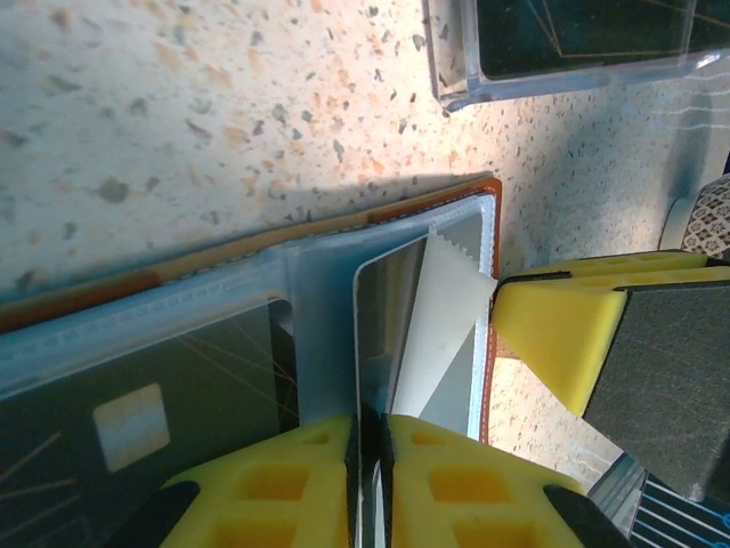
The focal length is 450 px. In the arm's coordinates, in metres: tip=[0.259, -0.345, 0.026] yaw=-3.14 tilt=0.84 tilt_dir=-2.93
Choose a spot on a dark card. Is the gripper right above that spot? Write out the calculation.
Dark card: pixel (394, 331)
Spot straight below the gripper: (356, 427)
Gap right in the image ~ 0.016 m
Gap up in the image ~ 0.016 m
Image right, in the arm's axes = (cos(yaw), sin(yaw)) = (cos(-3.14), sin(-3.14)) = (-1.000, -0.002)
Image up, in the arm's axes = (-sin(yaw), cos(yaw)) = (0.002, -1.000)
Move = gap right * image right + gap up * image up = 0.016 * (-1.000, -0.002) + 0.016 * (0.002, -1.000) = (-0.016, -0.016) m
Target = tip + move = (0.259, -0.345) + (-0.016, -0.016) = (0.243, -0.361) m
Length of the move = sqrt((-0.016)**2 + (-0.016)**2) = 0.023 m
Lined up (within 0.02 m)? 0.023 >= 0.02, so no
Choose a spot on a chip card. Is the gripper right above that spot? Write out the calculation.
Chip card: pixel (171, 389)
Spot straight below the gripper: (356, 427)
Gap right in the image ~ -0.034 m
Gap up in the image ~ 0.023 m
Image right, in the arm's axes = (cos(yaw), sin(yaw)) = (cos(-3.14), sin(-3.14)) = (-1.000, -0.002)
Image up, in the arm's axes = (-sin(yaw), cos(yaw)) = (0.002, -1.000)
Move = gap right * image right + gap up * image up = -0.034 * (-1.000, -0.002) + 0.023 * (0.002, -1.000) = (0.034, -0.023) m
Target = tip + move = (0.259, -0.345) + (0.034, -0.023) = (0.293, -0.368) m
Length of the move = sqrt(0.034**2 + (-0.023)**2) = 0.041 m
Lined up (within 0.02 m)? 0.041 >= 0.02, so no
